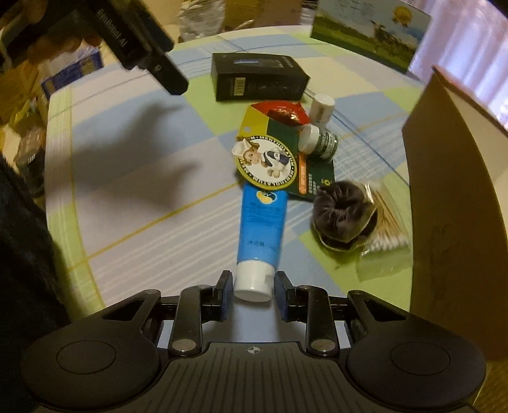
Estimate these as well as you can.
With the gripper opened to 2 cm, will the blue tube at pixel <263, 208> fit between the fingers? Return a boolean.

False

